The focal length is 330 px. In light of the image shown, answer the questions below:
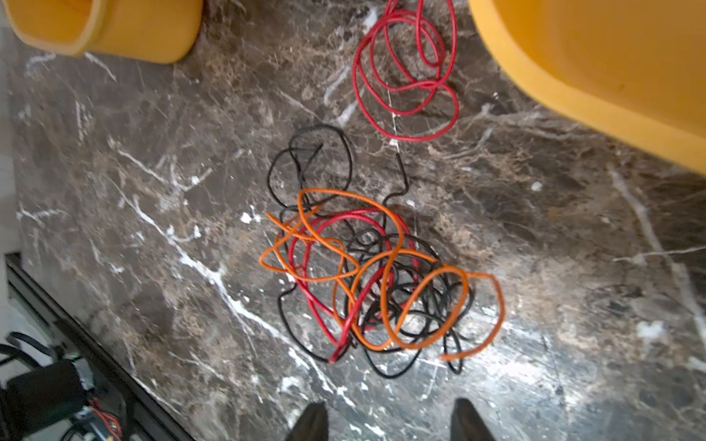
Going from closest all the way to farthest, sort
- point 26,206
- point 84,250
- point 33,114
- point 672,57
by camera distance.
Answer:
point 672,57 → point 84,250 → point 33,114 → point 26,206

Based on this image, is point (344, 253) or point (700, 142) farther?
point (344, 253)

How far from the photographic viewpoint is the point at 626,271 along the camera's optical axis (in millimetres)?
120

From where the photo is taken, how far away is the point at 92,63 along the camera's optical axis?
1.189 ft

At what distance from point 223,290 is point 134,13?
18.0cm

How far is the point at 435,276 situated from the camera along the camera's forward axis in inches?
6.54

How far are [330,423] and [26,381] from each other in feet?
1.220

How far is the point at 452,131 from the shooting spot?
15.6cm

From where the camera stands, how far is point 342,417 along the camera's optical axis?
216 millimetres

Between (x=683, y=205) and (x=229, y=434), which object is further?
(x=229, y=434)

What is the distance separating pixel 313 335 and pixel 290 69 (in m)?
0.159

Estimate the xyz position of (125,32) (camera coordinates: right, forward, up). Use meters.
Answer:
(-0.137, 0.223, 0.107)

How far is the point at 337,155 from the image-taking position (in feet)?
0.648

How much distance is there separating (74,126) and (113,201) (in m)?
0.106

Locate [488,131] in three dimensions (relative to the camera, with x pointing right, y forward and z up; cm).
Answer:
(6.2, 14.7, 3.8)

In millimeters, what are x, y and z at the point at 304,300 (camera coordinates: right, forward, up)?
(-31, 225, -50)

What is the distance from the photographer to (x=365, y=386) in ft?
0.664

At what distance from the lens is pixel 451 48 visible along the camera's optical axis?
0.503 ft

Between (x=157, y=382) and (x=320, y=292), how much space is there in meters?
0.254

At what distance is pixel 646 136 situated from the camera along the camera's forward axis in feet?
0.216

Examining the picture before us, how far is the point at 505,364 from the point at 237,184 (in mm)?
206

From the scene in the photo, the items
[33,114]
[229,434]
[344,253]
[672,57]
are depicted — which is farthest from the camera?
[33,114]

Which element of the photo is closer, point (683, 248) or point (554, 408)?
point (683, 248)
